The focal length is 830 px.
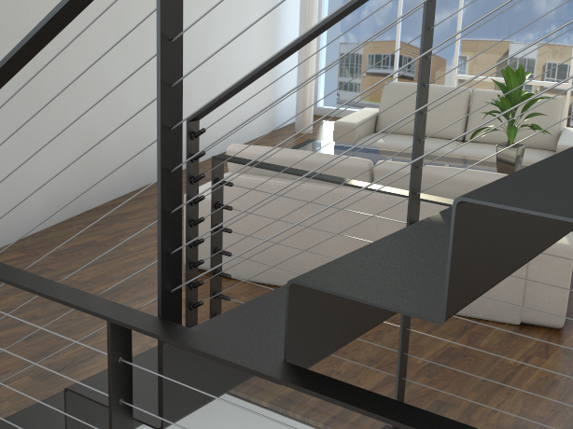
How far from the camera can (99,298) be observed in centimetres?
141

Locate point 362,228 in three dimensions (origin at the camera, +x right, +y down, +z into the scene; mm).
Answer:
(302, 57, 3265)

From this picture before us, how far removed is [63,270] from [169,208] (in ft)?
7.81

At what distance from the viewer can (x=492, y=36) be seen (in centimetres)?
722

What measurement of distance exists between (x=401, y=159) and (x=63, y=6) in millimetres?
3490

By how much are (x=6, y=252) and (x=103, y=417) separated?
7.60ft

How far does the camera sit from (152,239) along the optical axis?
4.03 meters

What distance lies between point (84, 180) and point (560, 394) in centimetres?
273

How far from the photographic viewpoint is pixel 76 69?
419 centimetres

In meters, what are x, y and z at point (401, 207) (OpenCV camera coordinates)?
(0.45, -0.03, 3.19)

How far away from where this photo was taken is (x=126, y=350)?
138 centimetres

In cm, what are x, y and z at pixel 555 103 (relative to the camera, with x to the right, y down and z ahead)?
(182, -75, 550)

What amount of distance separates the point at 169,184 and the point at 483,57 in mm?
6427

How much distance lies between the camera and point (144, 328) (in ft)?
4.26

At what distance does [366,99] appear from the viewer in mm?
7747

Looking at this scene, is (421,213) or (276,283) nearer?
(421,213)

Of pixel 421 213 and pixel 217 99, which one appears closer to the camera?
pixel 217 99

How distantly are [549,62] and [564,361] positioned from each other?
15.8 ft

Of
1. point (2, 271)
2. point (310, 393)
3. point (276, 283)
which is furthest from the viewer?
point (276, 283)

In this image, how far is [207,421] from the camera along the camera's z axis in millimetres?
2692

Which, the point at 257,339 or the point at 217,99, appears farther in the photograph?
the point at 217,99

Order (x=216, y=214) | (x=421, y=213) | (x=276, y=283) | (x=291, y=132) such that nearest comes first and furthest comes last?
(x=216, y=214) < (x=421, y=213) < (x=276, y=283) < (x=291, y=132)

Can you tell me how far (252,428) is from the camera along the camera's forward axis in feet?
8.46
